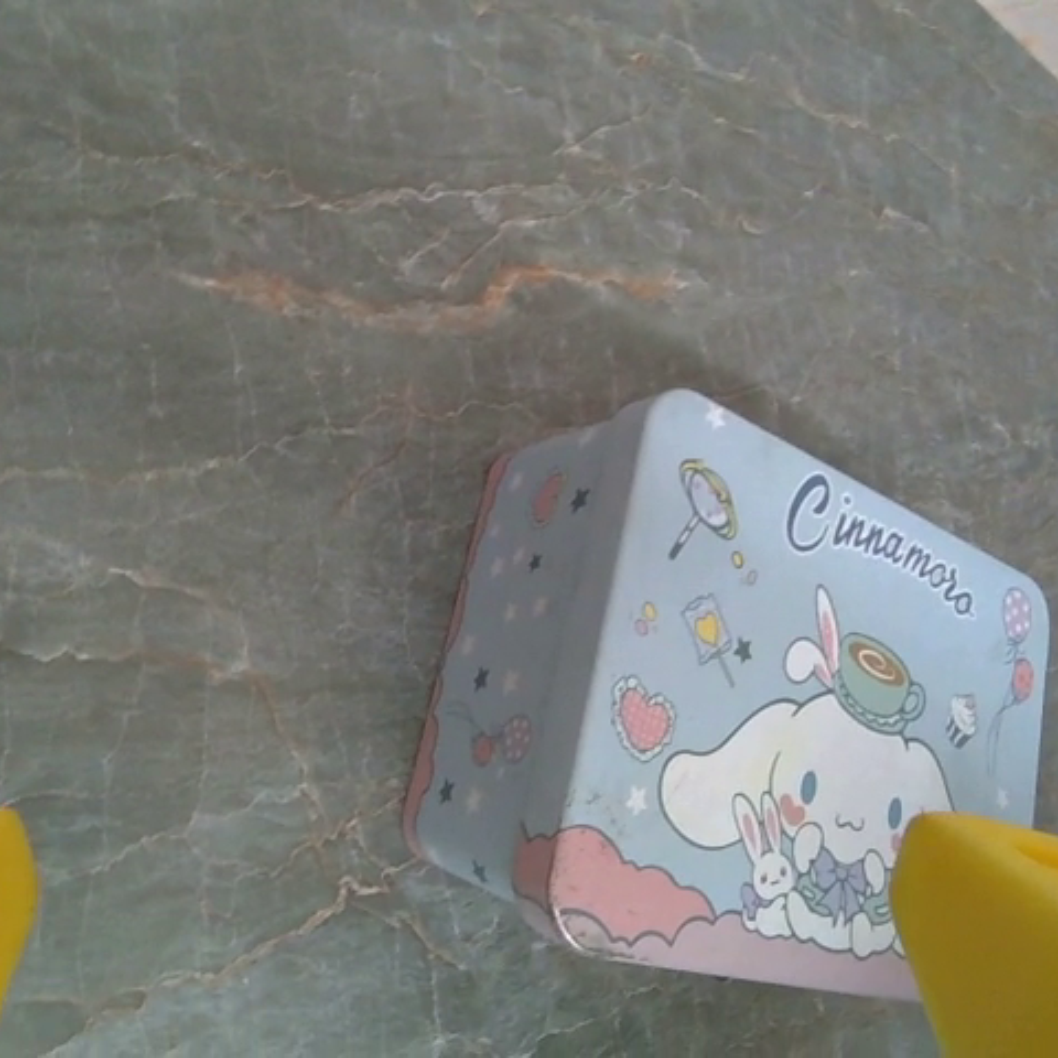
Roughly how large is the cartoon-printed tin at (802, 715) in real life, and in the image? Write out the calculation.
True size ≈ 18.3 cm
Edge pixels: (452, 624), (1034, 776)
Size in the image = √((1034 - 452)² + (776 - 624)²) = 602 px
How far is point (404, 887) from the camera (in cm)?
23.9
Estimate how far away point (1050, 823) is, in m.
0.396
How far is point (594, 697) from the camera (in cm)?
18.4
